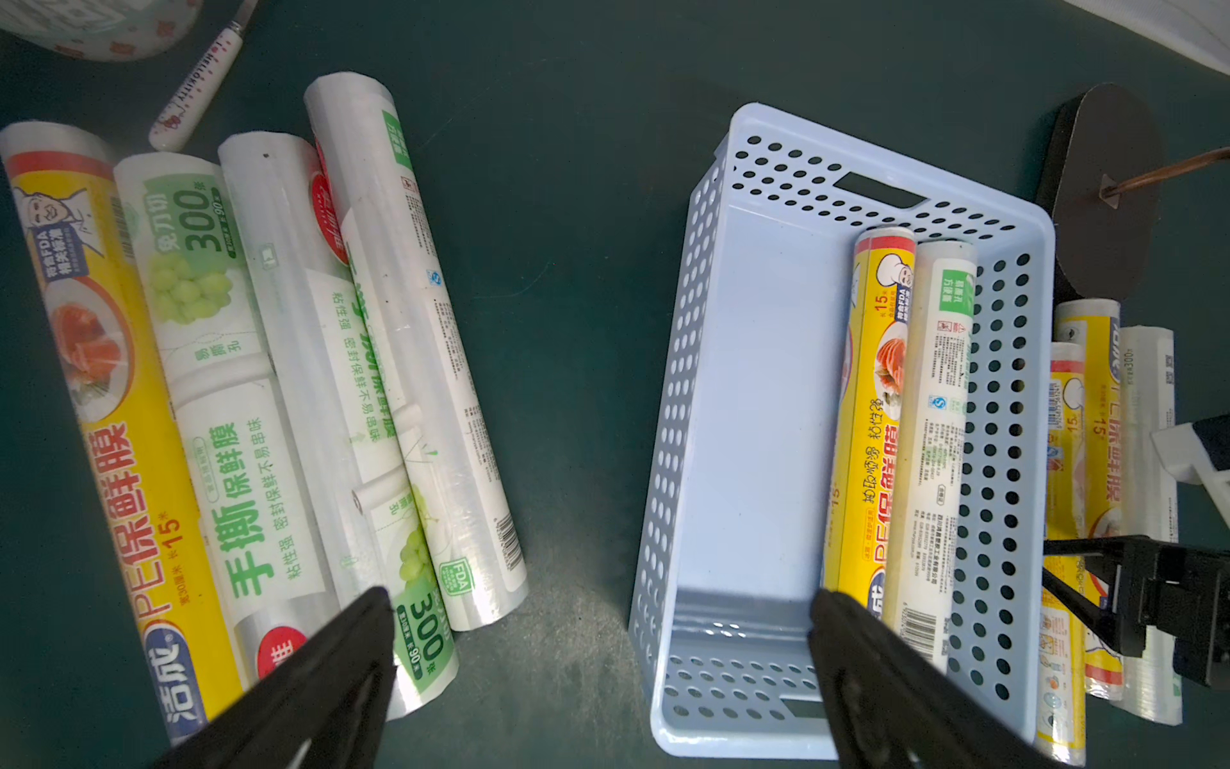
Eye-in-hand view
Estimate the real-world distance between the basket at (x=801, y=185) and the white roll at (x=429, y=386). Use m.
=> ~0.275 metres
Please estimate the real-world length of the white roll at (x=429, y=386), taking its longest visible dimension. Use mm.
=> ~297 millimetres
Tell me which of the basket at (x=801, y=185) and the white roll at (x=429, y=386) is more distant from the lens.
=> the basket
